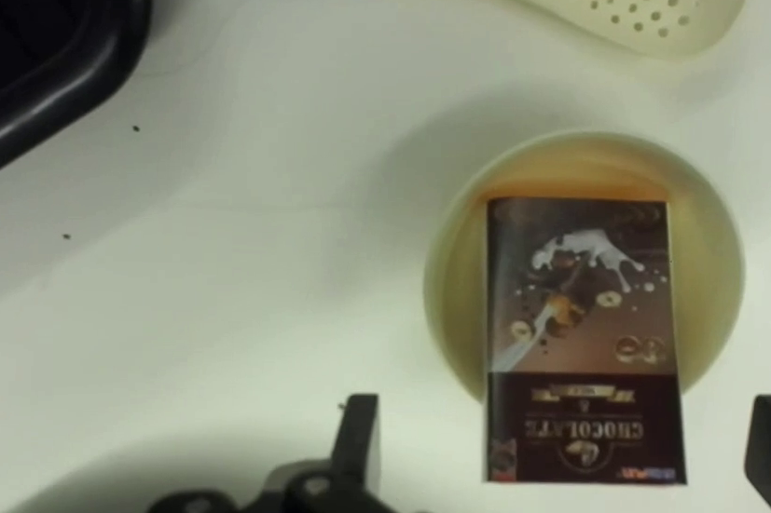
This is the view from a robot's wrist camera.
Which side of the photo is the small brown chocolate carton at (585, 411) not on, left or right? left
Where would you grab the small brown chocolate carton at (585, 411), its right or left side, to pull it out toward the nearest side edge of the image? right
